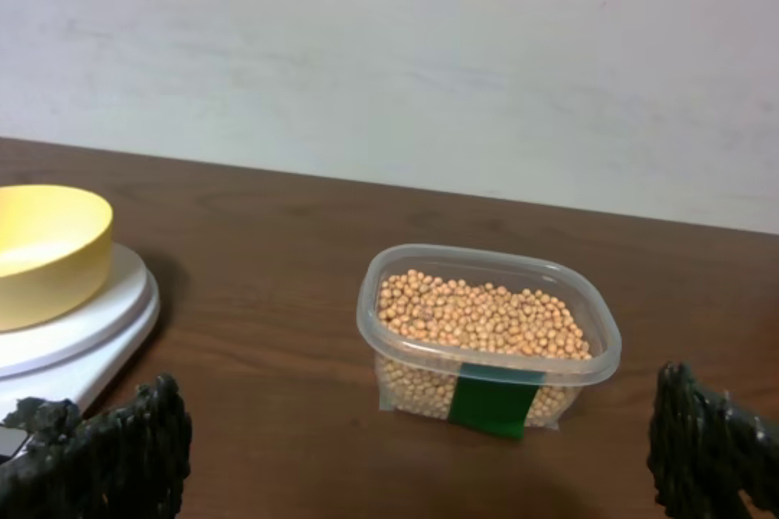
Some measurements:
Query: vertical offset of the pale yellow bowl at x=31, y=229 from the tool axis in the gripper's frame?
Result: 1.8 in down
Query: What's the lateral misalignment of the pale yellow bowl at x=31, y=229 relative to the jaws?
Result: 10.4 in to the left
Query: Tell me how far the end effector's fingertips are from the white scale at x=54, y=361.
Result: approximately 10.6 in
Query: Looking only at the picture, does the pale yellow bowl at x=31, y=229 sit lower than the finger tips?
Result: no
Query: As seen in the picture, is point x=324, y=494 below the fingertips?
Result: yes
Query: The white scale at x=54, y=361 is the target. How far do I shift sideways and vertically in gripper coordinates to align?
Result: 8.1 in to the left / 3.7 in down
